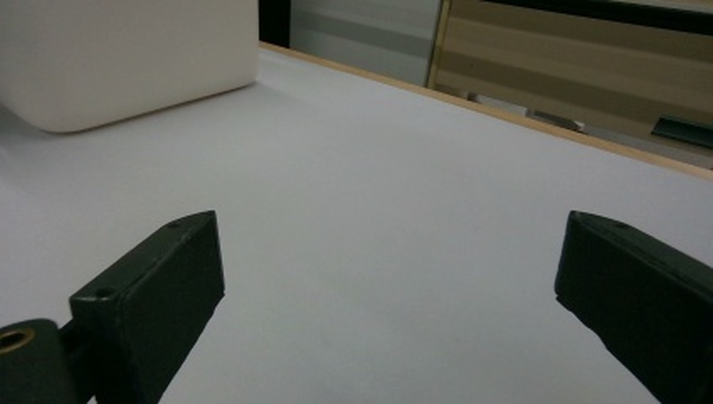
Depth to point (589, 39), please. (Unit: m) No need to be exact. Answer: Somewhere near 1.17 m.
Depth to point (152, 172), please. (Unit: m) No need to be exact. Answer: Somewhere near 0.28 m.
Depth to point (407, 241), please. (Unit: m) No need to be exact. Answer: Somewhere near 0.24 m.
